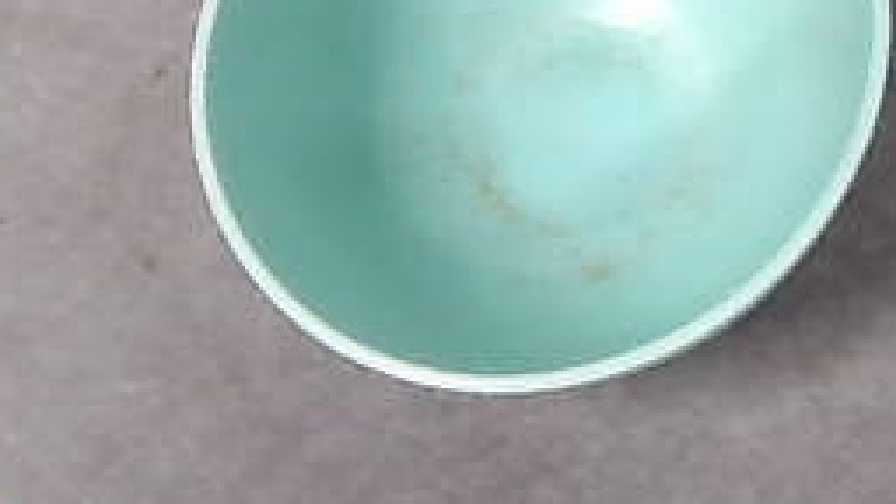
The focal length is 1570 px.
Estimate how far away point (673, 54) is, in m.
0.307
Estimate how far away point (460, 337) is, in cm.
28.7
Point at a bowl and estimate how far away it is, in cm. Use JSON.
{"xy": [547, 19], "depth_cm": 31.8}
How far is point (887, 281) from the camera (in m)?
0.290
